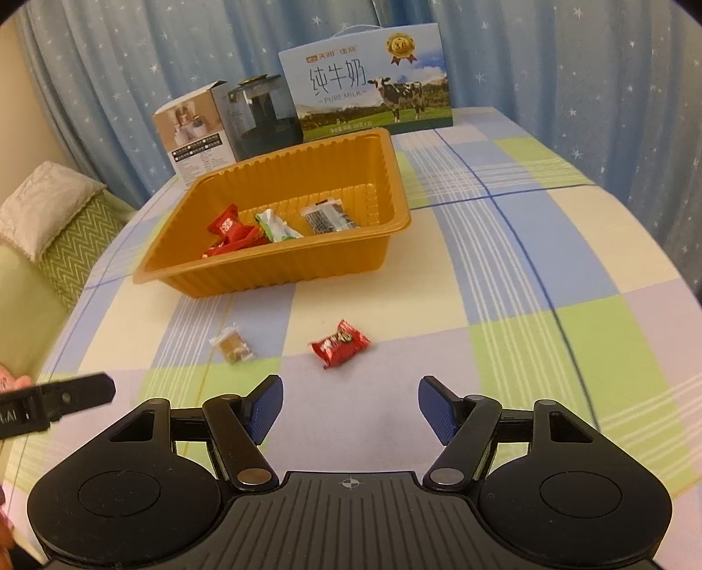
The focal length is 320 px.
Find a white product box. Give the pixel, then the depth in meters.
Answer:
(193, 131), 0.516 meters

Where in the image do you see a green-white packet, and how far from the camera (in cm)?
[273, 226], 34.1 cm

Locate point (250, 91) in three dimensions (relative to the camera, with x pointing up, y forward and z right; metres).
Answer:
(0.372, 0.472, -0.175)

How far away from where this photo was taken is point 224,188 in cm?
42.0

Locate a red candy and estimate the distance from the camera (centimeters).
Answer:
(340, 344), 23.6 centimeters

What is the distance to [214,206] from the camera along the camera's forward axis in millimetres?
424

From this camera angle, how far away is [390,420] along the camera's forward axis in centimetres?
20.4

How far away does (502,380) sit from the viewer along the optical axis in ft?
0.665

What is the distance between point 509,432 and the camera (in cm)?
8.0

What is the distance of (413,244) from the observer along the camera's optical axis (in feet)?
1.040

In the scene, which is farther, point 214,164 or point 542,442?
point 214,164

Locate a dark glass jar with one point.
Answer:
(263, 114)

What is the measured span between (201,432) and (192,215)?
37.4 centimetres

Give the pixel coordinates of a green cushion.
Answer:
(66, 232)

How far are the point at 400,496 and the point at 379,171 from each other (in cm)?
36.6

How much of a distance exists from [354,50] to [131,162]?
1.110 metres

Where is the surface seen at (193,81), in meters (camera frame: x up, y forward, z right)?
(0.689, 0.761, -0.488)

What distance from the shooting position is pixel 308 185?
0.413 metres

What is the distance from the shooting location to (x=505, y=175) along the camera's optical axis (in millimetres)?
372

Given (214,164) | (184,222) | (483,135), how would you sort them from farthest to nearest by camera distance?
(214,164), (483,135), (184,222)

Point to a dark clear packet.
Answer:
[326,217]

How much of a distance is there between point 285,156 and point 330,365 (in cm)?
29.1

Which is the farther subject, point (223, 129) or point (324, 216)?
point (223, 129)
